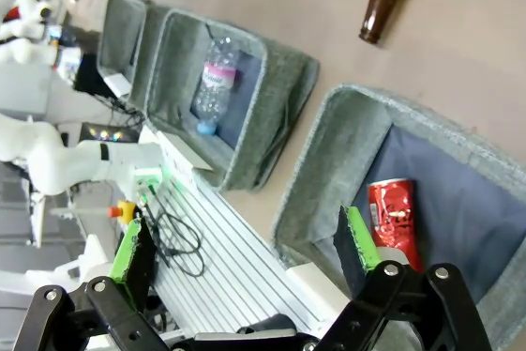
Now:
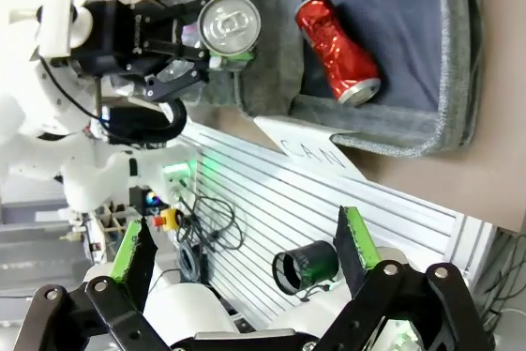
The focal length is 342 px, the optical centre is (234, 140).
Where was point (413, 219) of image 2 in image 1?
hidden
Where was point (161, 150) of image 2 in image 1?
[135, 146]
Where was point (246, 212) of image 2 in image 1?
[213, 249]
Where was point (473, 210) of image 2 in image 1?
out of view
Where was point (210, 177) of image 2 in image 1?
[183, 197]
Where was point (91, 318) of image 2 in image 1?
on the gripper
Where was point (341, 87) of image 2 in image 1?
hidden
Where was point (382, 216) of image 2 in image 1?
hidden
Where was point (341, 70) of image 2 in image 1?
hidden
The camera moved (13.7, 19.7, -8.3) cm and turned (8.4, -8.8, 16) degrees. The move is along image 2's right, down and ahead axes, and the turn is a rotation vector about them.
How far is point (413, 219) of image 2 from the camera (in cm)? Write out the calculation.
In image 1: hidden, so can't triangulate
Depth by eye ≈ 45.4 cm
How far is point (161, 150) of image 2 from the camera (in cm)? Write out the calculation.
In image 1: (135, 146)
Lens distortion: small
Without the rotation = (135, 146) rotated by (-8.4, 8.8, -16) degrees = (200, 215)
Shift in y = 215 − 150 = 65 px
Pixels from centre = 215 − 140 = 75 px
Depth = (focal length × move down − pixels from centre × move ahead) ÷ shift = (342 × 19.7 − 75 × (-8.3)) ÷ 65 = (6737.4 − (-622.5)) ÷ 65 = 7359.9 ÷ 65 = 113.2 cm
